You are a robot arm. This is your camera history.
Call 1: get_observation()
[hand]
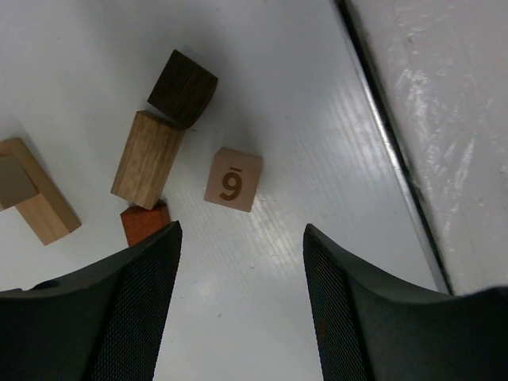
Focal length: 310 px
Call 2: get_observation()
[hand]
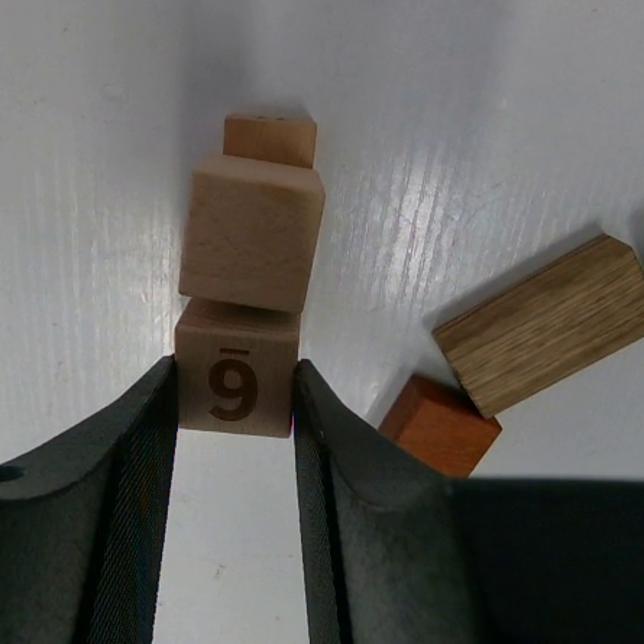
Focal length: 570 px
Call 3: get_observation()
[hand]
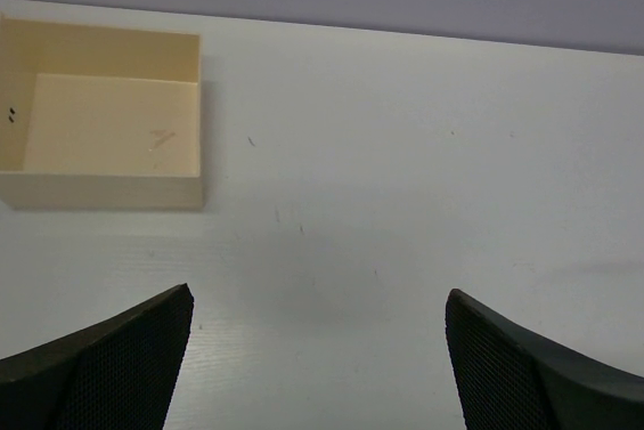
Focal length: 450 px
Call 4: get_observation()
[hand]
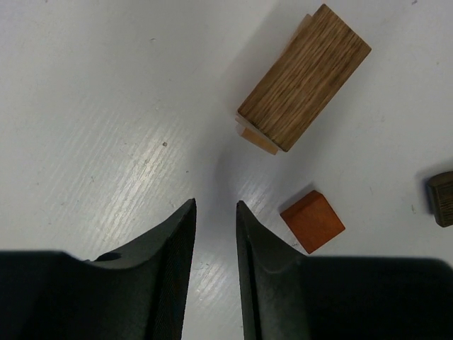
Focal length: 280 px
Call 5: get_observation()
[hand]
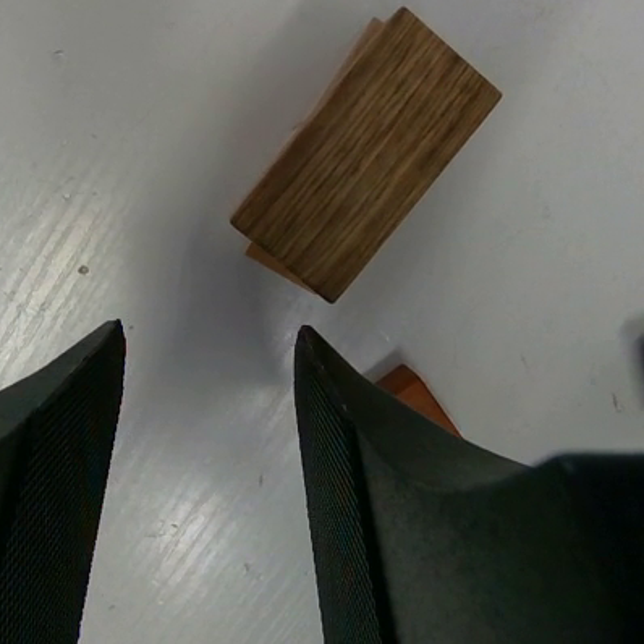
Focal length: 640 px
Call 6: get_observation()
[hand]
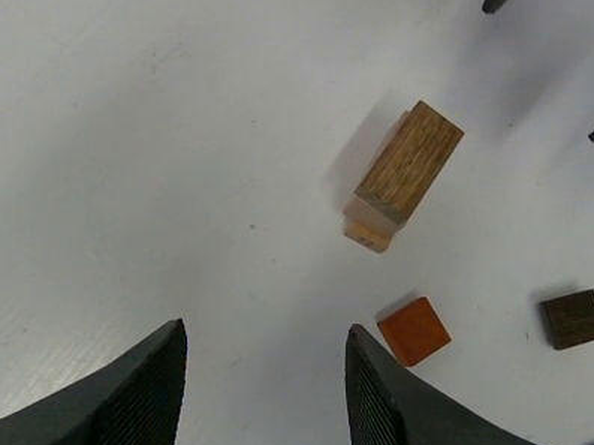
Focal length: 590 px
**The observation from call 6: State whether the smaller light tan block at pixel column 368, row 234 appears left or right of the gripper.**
The smaller light tan block at pixel column 368, row 234? right.

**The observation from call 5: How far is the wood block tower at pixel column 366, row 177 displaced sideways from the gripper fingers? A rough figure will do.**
Estimate: 0.03 m right.

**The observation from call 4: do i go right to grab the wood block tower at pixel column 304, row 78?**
yes

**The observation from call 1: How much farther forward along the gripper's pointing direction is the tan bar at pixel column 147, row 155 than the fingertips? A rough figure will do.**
0.06 m or so.

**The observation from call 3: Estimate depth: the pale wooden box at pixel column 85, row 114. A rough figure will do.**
I'd estimate 0.43 m.

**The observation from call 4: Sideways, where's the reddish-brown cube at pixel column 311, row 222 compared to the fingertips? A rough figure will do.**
0.06 m right, approximately.

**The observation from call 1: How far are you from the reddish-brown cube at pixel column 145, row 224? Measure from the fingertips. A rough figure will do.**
Around 0.09 m, I'd say.

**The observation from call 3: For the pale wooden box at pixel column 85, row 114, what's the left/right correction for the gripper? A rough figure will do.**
About 0.24 m left.

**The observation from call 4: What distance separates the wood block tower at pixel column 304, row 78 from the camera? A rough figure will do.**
Estimated at 0.12 m.

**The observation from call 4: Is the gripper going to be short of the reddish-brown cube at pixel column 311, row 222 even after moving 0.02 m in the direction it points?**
no

